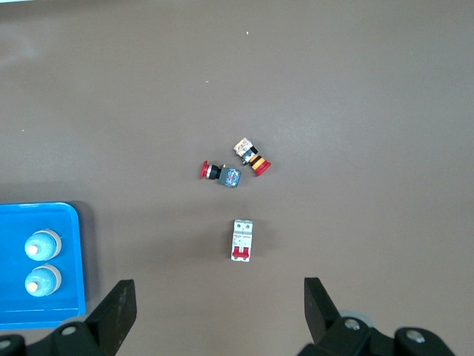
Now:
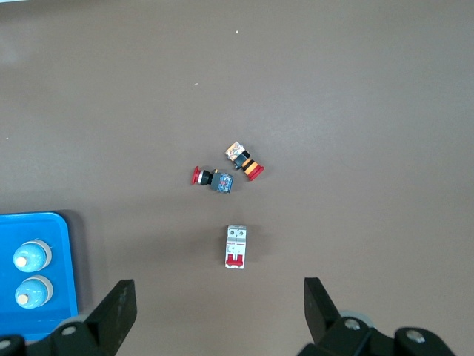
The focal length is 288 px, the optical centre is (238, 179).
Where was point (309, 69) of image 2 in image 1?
[316, 69]
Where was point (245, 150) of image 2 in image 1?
[253, 146]
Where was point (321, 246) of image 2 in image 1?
[326, 242]
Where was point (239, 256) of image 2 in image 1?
[245, 248]
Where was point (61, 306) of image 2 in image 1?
[69, 296]
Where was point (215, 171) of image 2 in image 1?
[223, 166]
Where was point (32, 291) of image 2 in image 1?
[41, 280]
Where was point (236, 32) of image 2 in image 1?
[246, 33]
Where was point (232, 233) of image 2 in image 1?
[238, 226]
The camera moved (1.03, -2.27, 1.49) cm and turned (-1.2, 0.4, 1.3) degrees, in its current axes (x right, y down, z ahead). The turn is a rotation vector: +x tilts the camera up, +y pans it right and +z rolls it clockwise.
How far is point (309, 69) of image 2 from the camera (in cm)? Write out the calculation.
Match in image 1: (316, 69)
Lens distortion: small
Without the rotation = (316, 69) rotated by (1.2, -0.4, -1.3) degrees = (312, 61)
Parallax in y = 61 - 69 = -8 px, too small to triangulate
Depth by eye ≈ 55.7 cm
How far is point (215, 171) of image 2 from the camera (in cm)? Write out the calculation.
Match in image 1: (223, 166)
Lens distortion: small
Without the rotation = (223, 166) rotated by (1.2, -0.4, -1.3) degrees = (221, 160)
Parallax in y = 160 - 171 = -11 px
Pixels from centre = 160 - 179 = -19 px
Depth = (focal length * move down - pixels from centre * move ahead) / parallax = (288 * (-2.27) - (-19) * 1.49) / (-11) = (-653.76 - (-28.31)) / (-11) = -625.45 / (-11) = 56.9 cm
